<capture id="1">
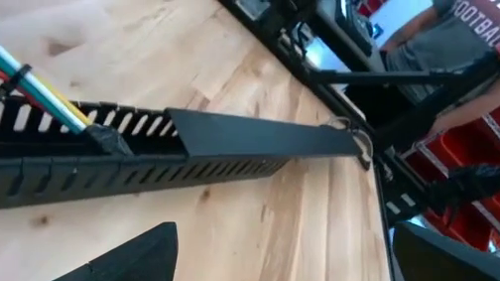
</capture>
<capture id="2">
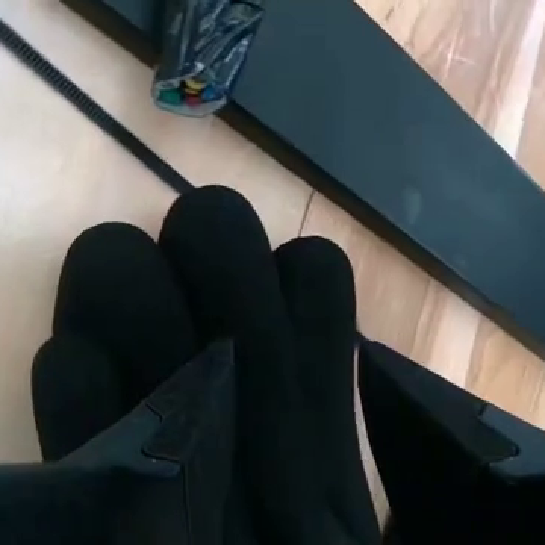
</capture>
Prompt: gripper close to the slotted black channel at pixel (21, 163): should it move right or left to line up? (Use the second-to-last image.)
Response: Left.

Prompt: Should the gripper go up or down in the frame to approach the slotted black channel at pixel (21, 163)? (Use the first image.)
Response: Up.

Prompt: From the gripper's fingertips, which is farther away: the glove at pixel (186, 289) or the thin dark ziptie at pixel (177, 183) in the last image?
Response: The thin dark ziptie.

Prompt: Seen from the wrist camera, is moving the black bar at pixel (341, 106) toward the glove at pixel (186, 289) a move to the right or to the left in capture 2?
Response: Left.

